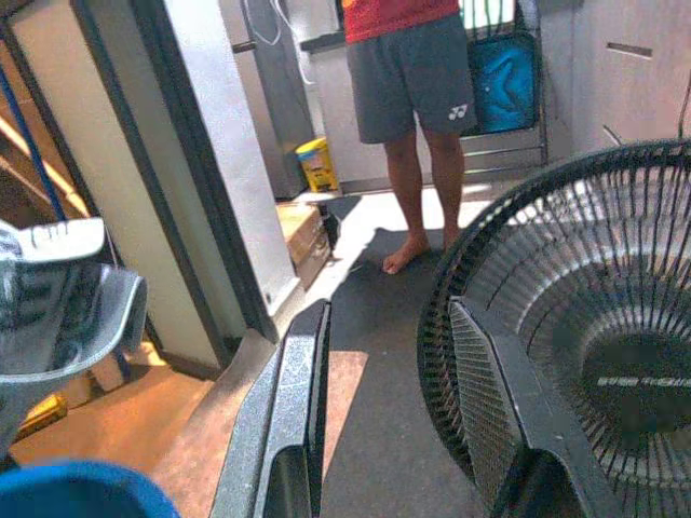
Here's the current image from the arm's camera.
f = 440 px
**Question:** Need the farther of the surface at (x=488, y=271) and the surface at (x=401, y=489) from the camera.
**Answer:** The surface at (x=401, y=489) is more distant.

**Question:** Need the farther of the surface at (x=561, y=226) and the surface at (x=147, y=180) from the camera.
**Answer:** The surface at (x=147, y=180) is more distant.

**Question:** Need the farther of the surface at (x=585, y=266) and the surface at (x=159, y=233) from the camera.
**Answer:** The surface at (x=159, y=233) is more distant.

